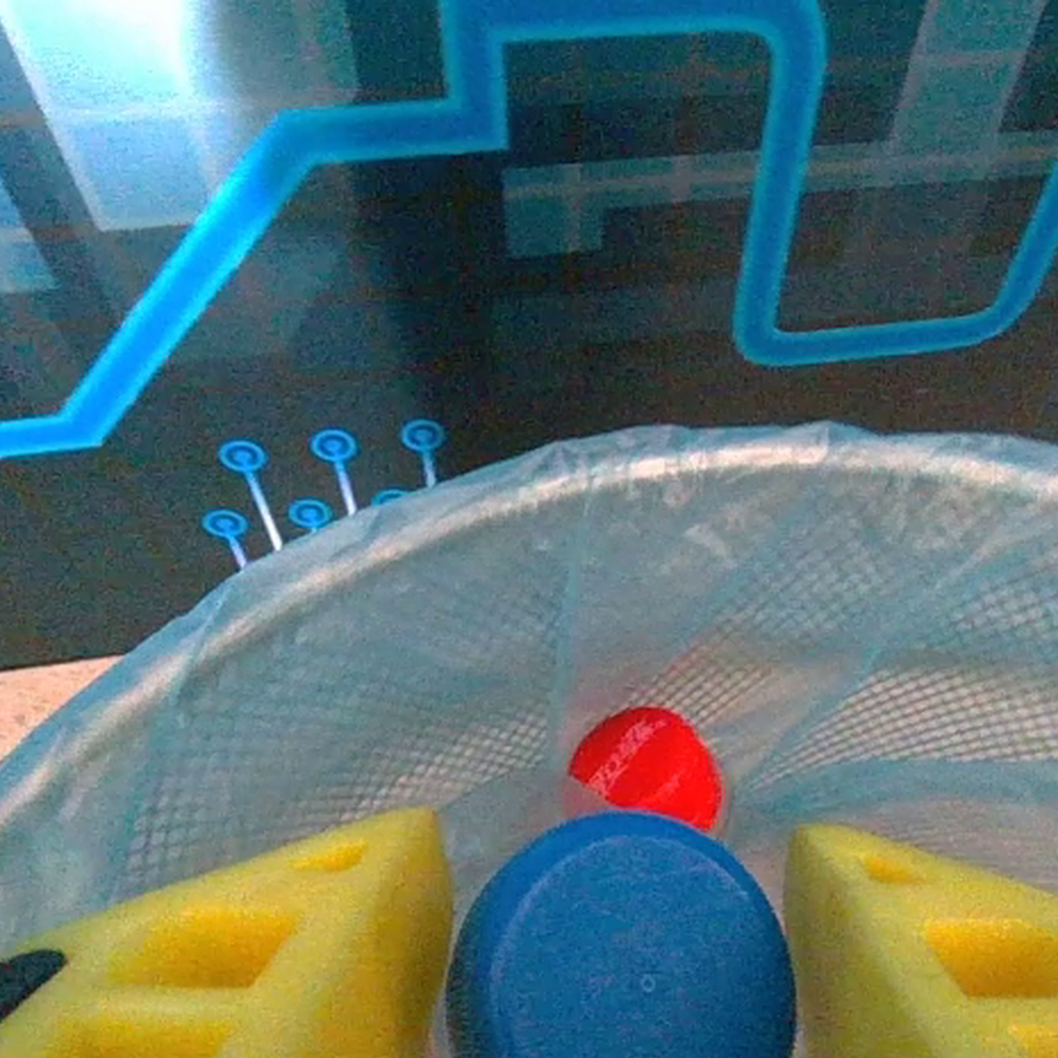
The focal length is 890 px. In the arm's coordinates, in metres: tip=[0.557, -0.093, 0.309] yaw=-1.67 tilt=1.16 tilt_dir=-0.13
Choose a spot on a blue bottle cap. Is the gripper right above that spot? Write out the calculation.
Blue bottle cap: pixel (622, 990)
Spot straight below the gripper: (610, 870)
Error right in the image ≈ 0.000 m
Error up in the image ≈ -0.014 m
Image right, in the arm's axes = (cos(yaw), sin(yaw)) = (cos(-1.67), sin(-1.67)) = (-0.099, -0.995)
Image up, in the arm's axes = (-sin(yaw), cos(yaw)) = (0.995, -0.099)
Move = error right × image right + error up × image up = 0.000 × (-0.099, -0.995) + (-0.014) × (0.995, -0.099) = (-0.014, 0.001) m
Goal = tip + move = (0.557, -0.093) + (-0.014, 0.001) = (0.543, -0.092) m
Distance to move = √((-0.014)² + 0.001²) = 0.014 m
Lined up (within 0.02 m)? 0.014 < 0.02, so yes
